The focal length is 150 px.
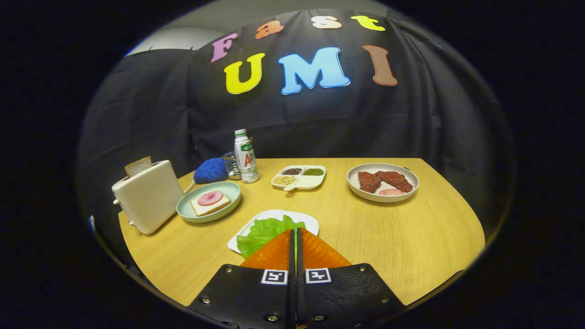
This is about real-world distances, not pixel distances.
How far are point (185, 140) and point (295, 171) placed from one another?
108.1 cm

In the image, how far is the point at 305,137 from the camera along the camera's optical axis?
29.85 inches

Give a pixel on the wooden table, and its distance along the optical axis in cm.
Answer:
[365, 237], 21.1 cm

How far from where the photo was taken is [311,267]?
0.077 m

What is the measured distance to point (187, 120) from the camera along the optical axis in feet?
3.184

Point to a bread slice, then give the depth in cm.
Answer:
(213, 208), 32.5 cm

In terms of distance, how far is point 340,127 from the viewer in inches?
27.09

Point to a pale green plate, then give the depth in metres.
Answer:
(232, 191), 0.416 metres

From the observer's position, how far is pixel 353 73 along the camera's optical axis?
21.76 inches

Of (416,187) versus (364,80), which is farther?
(364,80)

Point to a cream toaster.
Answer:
(148, 197)

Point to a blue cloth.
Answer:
[210, 170]

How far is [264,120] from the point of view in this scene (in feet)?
2.599

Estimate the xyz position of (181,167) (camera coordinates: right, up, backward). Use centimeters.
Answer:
(-96.0, 3.1, -96.6)

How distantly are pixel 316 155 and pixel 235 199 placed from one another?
0.534 m

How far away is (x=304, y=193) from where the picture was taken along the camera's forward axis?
400 millimetres

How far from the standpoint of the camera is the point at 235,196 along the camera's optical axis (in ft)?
1.287

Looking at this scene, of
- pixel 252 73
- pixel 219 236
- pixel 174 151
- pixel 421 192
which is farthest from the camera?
pixel 174 151

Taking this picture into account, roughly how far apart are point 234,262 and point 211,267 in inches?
1.78

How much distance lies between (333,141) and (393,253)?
64.8 cm

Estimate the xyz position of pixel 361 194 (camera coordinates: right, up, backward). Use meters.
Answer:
(0.148, -0.064, -0.319)

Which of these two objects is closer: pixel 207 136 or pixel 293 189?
pixel 293 189

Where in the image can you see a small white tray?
(307, 220)
